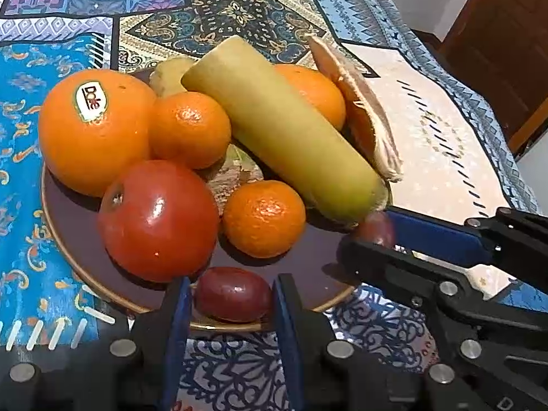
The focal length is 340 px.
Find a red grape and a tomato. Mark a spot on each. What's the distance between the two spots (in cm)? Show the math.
Red grape: pixel (231, 292), depth ≈ 11.6 cm
Tomato: pixel (158, 221), depth ≈ 11.6 cm
Offset in the image plane ≈ 3.6 cm
Depth offset = 11.6 − 11.6 = 0.0 cm
Total distance = √(offset in the image plane² + depth offset²) = √(3.6² + 0.0²) = 3.6 cm
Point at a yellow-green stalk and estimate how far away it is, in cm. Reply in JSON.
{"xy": [282, 133], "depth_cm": 14.5}
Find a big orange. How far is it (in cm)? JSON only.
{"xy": [94, 129], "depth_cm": 12.8}
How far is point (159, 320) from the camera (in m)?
0.09
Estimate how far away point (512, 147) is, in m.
0.95
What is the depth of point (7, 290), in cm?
12.8
